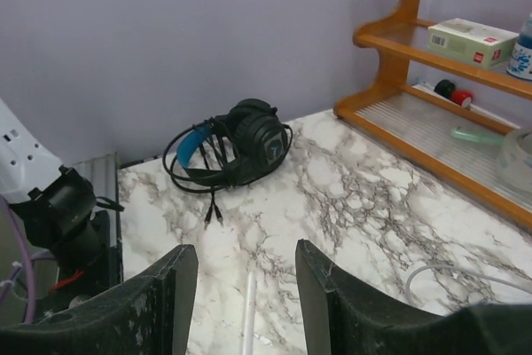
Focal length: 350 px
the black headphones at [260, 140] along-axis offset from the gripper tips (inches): 14
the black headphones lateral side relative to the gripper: right
